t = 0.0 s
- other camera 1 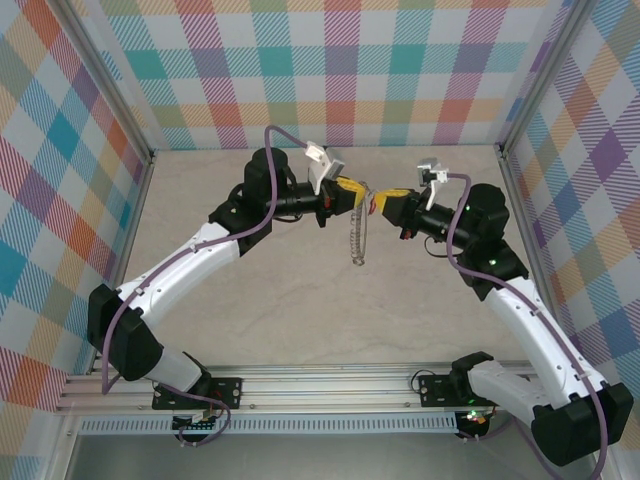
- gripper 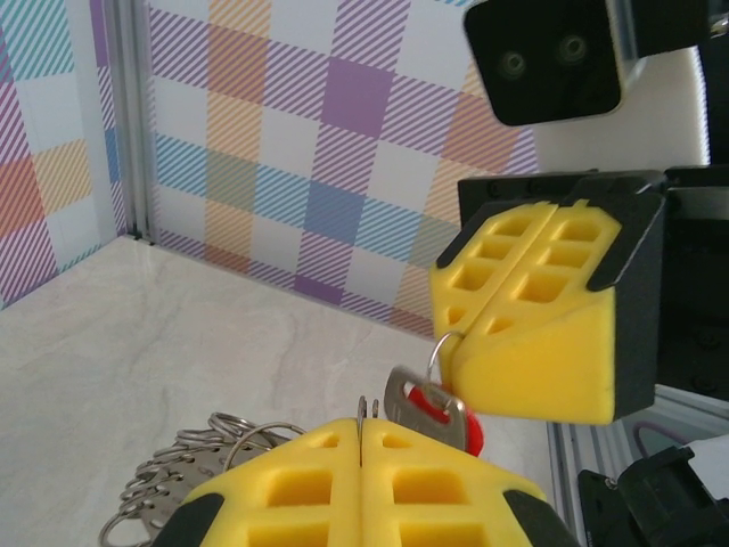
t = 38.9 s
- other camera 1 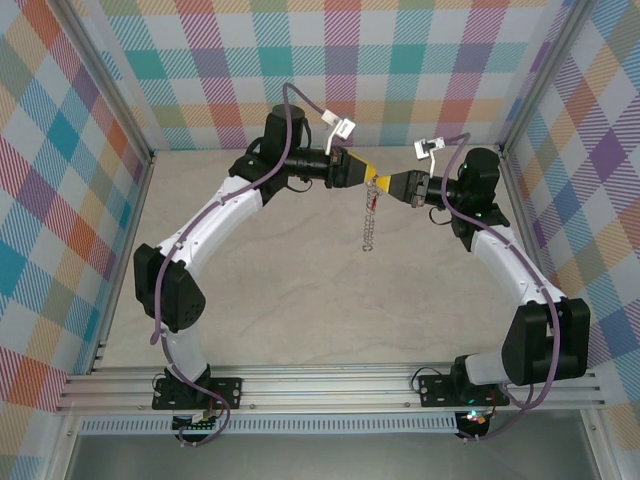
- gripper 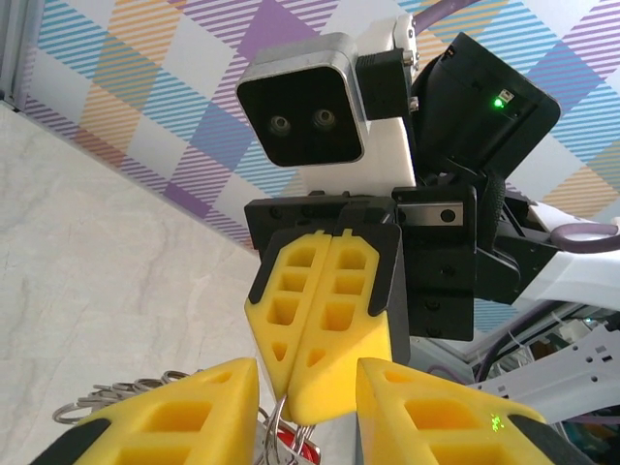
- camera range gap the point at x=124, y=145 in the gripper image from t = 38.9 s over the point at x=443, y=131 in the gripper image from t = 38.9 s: 46 centimetres
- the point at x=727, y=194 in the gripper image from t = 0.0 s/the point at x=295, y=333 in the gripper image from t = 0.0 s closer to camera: the point at x=727, y=194 in the gripper image from t = 0.0 s
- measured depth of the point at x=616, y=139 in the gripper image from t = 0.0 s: 14 centimetres
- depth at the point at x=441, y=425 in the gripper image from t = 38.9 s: 7 centimetres
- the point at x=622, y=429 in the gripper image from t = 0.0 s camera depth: 61 centimetres
